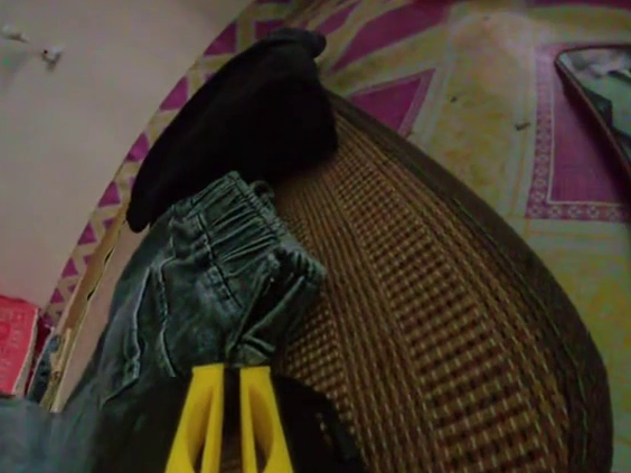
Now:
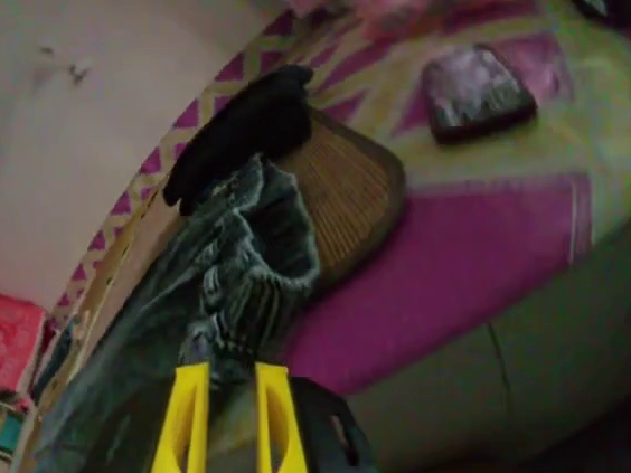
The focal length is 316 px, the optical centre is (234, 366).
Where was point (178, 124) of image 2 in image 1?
[166, 105]
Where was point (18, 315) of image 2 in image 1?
[10, 314]
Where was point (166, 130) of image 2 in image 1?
[152, 112]
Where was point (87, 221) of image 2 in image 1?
[75, 214]
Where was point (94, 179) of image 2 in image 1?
[78, 169]
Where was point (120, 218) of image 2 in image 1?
[109, 209]
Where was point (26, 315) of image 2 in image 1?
[18, 314]
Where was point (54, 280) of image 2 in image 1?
[45, 276]
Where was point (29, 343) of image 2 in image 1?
[23, 343]
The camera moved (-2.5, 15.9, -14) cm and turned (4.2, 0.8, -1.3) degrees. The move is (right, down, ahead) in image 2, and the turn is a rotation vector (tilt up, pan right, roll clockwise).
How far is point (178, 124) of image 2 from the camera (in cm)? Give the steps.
Same point in image 1: (166, 105)
Lens distortion: too large to triangulate
Depth by eye ≈ 176.0 cm
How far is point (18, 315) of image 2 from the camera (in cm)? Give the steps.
Same point in image 1: (10, 314)
Lens distortion: too large to triangulate
Depth by eye ≈ 293.0 cm
